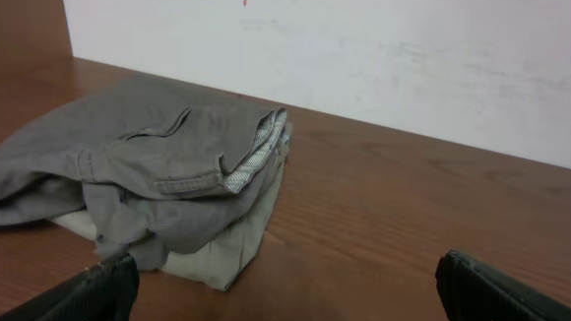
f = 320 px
between the spot at <305, 133> and the spot at <498, 303> which is further from camera
Answer in a sentence.
From the camera's viewpoint, the farther of the spot at <305, 133> and the spot at <498, 303> is the spot at <305, 133>.

Which is more close to camera, the spot at <323, 312> or the spot at <412, 221>? Answer in a sentence.
The nearer to the camera, of the spot at <323, 312> and the spot at <412, 221>, is the spot at <323, 312>.

I want the one farther from the camera, the spot at <508, 258> or the spot at <317, 107>. Answer in a sentence.
Between the spot at <508, 258> and the spot at <317, 107>, the object deeper in the scene is the spot at <317, 107>.

Taking depth into account, what's the distance between the spot at <317, 107> and the spot at <305, 133>? Answer in a sentence.
The actual distance between the spot at <317, 107> and the spot at <305, 133> is close to 4.1 inches.

